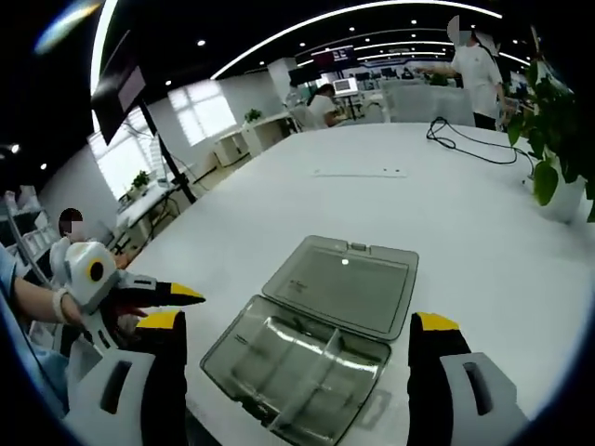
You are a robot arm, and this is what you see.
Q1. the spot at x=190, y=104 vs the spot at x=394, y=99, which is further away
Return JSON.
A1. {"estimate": "spot at x=190, y=104"}

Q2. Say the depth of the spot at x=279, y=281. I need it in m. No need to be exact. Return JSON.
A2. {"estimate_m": 0.24}

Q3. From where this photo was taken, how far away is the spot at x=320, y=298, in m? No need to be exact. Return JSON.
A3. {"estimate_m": 0.21}

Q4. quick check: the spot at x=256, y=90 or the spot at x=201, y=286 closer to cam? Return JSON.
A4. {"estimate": "spot at x=201, y=286"}

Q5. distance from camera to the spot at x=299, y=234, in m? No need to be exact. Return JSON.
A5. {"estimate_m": 0.35}

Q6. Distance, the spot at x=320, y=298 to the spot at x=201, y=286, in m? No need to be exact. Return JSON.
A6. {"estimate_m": 0.24}

